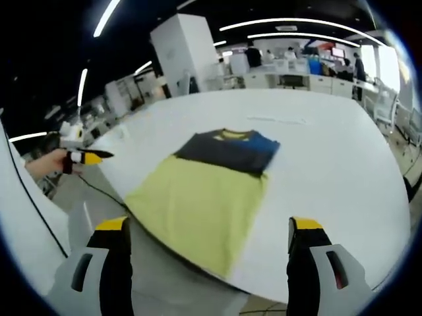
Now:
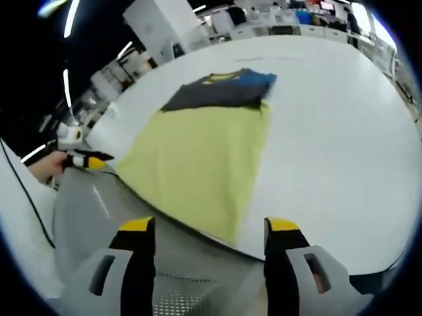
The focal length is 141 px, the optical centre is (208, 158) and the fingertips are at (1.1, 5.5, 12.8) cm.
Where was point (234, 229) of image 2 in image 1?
[228, 270]
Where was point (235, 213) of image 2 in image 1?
[229, 260]
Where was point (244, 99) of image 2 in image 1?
[248, 167]
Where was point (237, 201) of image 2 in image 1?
[231, 253]
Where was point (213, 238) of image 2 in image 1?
[210, 273]
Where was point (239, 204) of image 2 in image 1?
[233, 255]
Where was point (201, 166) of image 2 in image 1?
[206, 220]
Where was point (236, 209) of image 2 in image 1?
[231, 257]
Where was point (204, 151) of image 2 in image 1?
[210, 207]
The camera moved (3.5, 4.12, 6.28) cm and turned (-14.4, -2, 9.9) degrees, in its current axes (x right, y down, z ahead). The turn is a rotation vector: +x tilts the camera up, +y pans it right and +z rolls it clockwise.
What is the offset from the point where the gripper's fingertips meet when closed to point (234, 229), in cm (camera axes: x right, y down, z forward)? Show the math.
In image 1: (228, 270)
Lens distortion: too large to triangulate
Depth by eye ≈ 14.6 cm
Right of the camera ≈ 3.0 cm
Down from the camera ≈ 8.3 cm
Offset = (right, down, depth) - fingertips = (3.0, 8.3, 14.6) - (1.1, 5.5, 12.8) = (1.9, 2.8, 1.8) cm
If I closed now, would that point be between the fingertips? no
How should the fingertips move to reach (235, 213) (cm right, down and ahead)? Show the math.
In image 1: (229, 260)
Lens distortion: too large to triangulate
Depth by eye ≈ 15.6 cm
Right of the camera ≈ 3.1 cm
Down from the camera ≈ 6.6 cm
Offset = (right, down, depth) - fingertips = (3.1, 6.6, 15.6) - (1.1, 5.5, 12.8) = (2.0, 1.1, 2.8) cm
If I closed now, would that point be between the fingertips? no
